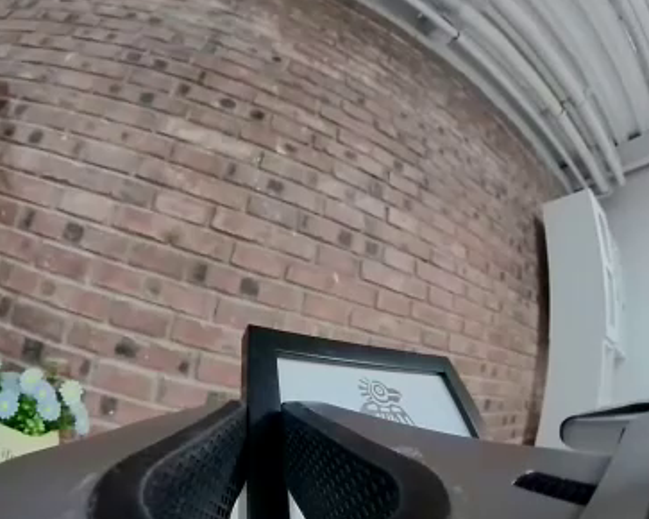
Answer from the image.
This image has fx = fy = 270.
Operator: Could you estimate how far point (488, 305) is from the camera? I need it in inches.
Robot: 36.2 in.
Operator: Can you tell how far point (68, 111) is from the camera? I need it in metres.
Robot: 0.376 m.
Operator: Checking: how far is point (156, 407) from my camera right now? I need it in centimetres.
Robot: 38.1 cm.
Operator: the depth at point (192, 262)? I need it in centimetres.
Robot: 46.6 cm.
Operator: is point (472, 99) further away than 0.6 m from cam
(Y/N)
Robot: Y.
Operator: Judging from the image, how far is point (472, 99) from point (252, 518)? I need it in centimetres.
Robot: 166.4 cm.
